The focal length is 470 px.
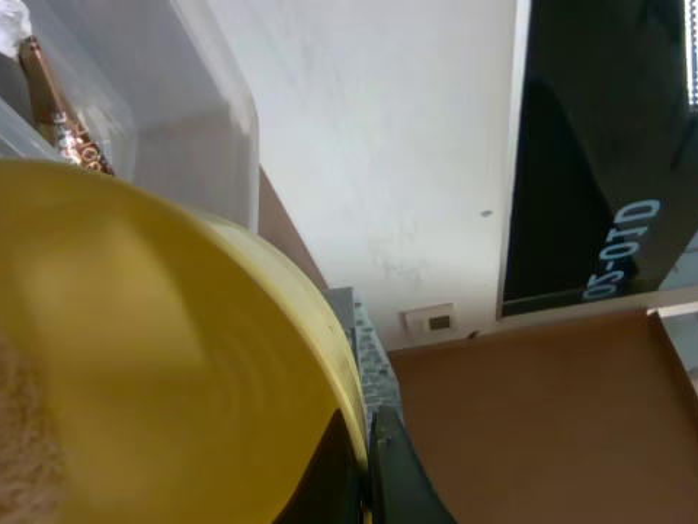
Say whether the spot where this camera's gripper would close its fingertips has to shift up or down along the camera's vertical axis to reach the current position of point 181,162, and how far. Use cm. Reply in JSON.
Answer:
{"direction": "up", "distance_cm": 10.4}

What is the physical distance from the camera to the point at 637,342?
4.269ft

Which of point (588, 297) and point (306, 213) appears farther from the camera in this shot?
point (588, 297)

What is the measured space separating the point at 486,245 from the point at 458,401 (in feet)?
1.68

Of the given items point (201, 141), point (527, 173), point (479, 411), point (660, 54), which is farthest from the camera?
point (479, 411)

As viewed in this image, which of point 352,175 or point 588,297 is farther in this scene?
point 588,297

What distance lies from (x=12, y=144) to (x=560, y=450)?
1.30 metres

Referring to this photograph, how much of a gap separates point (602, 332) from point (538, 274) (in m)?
0.37

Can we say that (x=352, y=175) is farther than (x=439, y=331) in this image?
No

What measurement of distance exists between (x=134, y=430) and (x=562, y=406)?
129.0 cm

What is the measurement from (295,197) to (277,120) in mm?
155

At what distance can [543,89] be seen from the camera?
673 mm

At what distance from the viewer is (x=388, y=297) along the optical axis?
3.494 ft

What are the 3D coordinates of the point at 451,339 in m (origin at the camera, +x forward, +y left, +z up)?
(1.307, -0.287, -0.217)

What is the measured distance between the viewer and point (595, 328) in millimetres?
1327

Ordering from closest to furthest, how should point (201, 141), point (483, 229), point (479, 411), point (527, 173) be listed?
1. point (201, 141)
2. point (527, 173)
3. point (483, 229)
4. point (479, 411)

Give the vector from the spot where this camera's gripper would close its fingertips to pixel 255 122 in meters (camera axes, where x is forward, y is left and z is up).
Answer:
(0.246, 0.070, 0.133)

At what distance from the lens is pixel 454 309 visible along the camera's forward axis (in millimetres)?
1140

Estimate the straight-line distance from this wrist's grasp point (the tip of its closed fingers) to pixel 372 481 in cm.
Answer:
2.8

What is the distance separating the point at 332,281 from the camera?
0.98 metres

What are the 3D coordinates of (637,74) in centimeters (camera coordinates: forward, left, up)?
(68.9, -43.6, 28.2)

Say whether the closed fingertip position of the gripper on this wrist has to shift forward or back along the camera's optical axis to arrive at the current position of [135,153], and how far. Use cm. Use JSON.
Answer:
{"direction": "forward", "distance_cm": 25.9}

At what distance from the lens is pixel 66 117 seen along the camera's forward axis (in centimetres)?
25.6

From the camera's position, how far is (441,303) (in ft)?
3.64

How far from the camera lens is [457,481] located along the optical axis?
3.737 feet

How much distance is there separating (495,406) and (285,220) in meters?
0.80

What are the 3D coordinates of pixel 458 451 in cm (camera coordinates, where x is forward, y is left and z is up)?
(117.5, -27.7, -47.9)
